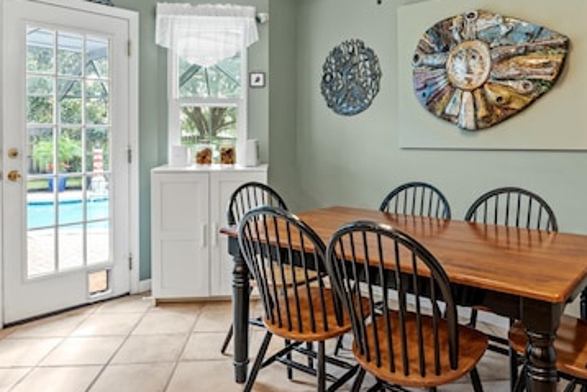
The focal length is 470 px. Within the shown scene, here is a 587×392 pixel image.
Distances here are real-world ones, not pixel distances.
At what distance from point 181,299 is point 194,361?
940 mm

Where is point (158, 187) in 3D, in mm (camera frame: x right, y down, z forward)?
(-953, -76, 3453)

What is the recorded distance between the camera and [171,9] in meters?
3.58

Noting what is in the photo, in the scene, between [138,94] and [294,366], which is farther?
[138,94]

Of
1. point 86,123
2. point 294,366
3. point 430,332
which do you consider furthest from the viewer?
point 86,123

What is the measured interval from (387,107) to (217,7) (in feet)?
5.08

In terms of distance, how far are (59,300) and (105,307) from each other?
11.6 inches

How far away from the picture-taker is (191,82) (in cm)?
376

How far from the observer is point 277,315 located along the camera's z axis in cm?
204

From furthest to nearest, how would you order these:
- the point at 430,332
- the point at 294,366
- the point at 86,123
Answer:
the point at 86,123, the point at 294,366, the point at 430,332

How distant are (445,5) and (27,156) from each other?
294 centimetres

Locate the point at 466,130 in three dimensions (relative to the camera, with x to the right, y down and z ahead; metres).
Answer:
(1.14, -0.44, 2.98)

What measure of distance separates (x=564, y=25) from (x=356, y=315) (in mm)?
2088

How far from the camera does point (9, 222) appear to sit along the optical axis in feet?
10.4

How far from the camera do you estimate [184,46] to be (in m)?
3.64

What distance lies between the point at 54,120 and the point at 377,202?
7.68ft

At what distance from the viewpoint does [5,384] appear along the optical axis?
98.8 inches

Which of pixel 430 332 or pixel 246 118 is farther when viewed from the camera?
pixel 246 118

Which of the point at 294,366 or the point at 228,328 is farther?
the point at 228,328

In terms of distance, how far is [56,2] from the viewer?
317 cm

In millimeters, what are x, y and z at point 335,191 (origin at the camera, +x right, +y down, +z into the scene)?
(348, -53, 3795)

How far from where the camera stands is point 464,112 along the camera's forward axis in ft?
9.66

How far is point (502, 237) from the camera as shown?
6.78ft
